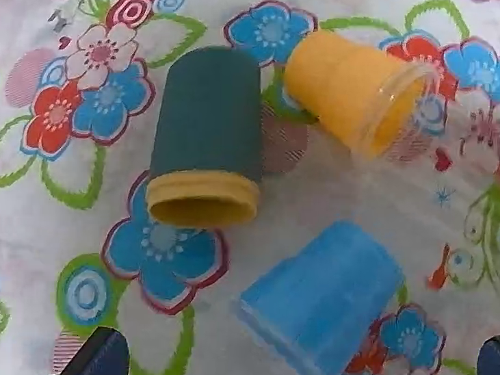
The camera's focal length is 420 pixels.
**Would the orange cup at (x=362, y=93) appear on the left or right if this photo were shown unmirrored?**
right

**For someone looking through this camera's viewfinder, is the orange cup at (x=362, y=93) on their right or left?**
right

